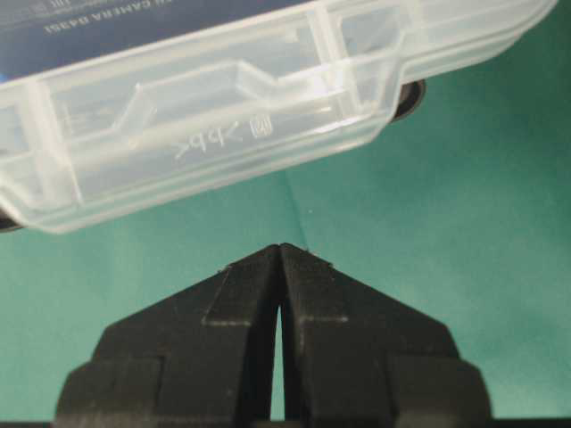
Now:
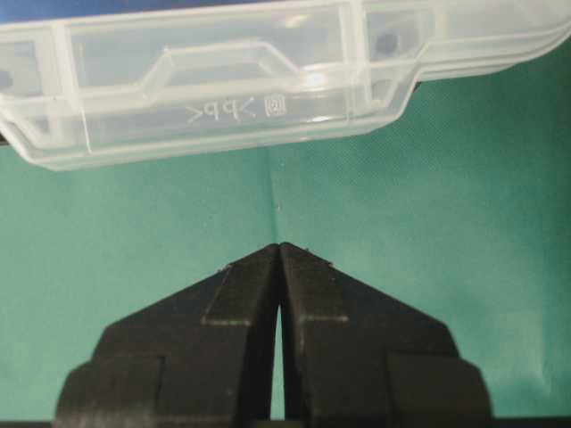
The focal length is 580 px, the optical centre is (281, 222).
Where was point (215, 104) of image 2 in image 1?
[200, 135]
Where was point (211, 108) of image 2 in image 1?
[196, 139]
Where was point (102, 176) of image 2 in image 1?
[131, 250]
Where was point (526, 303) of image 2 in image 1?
out of view
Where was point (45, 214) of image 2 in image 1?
[81, 296]
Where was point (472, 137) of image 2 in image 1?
[502, 148]
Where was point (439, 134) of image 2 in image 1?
[466, 151]
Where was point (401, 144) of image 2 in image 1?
[427, 167]
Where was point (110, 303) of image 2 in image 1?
hidden
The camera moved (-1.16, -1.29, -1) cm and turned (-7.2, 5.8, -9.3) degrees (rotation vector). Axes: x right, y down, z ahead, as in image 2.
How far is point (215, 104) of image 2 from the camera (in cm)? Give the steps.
In image 1: (200, 135)
Lens distortion: small
Without the rotation = (200, 135) rotated by (7.2, -5.8, 9.3) degrees = (158, 39)
Shift in y = 39 − 104 = -65 px
Pixels from centre = 39 − 222 = -183 px
Depth = (focal length × move down − pixels from centre × move ahead) ÷ shift = (580 × (-1.29) − (-183) × (-1)) ÷ (-65) = (-748.2 − 183) ÷ (-65) = -931.2 ÷ (-65) = 14.3 cm
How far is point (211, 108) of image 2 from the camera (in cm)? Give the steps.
In image 1: (196, 139)
Lens distortion: small
Without the rotation = (196, 139) rotated by (7.2, -5.8, 9.3) degrees = (153, 42)
Shift in y = 42 − 108 = -66 px
Pixels from centre = 42 − 222 = -180 px
Depth = (focal length × move down − pixels from centre × move ahead) ÷ shift = (580 × (-1.29) − (-180) × (-1)) ÷ (-66) = (-748.2 − 180) ÷ (-66) = -928.2 ÷ (-66) = 14.1 cm
